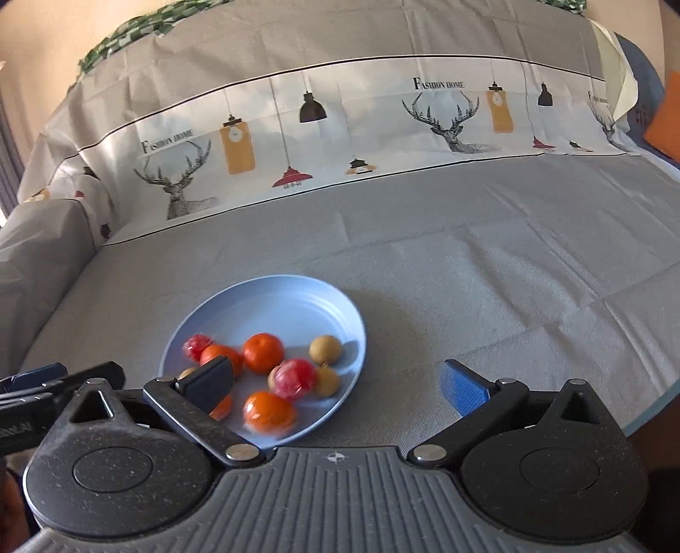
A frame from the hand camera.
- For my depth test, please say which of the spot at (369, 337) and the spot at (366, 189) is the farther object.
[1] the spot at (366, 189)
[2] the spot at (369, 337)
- [1] the spot at (366, 189)
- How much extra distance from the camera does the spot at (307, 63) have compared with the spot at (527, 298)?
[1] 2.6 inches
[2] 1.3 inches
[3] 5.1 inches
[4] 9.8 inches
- [4] 9.8 inches
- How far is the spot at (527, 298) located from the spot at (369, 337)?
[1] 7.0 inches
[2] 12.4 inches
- [1] 7.0 inches
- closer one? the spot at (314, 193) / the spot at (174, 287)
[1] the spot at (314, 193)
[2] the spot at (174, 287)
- [2] the spot at (174, 287)
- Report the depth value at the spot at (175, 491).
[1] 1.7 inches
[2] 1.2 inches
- [1] 1.7 inches
